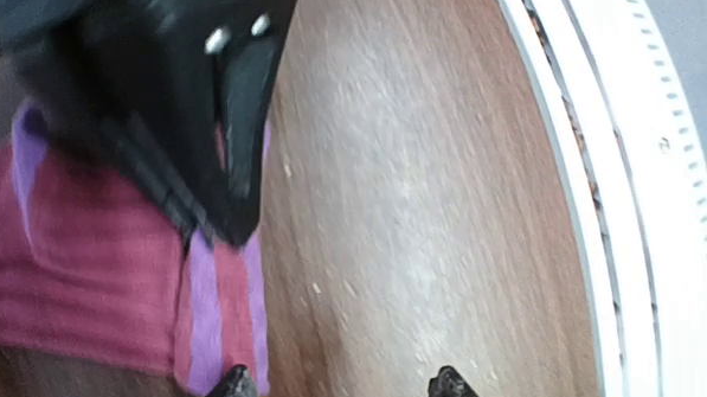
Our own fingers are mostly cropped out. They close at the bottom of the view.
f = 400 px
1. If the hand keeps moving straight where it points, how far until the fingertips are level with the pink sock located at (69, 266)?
about 3.1 cm
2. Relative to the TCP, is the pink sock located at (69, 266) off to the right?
no
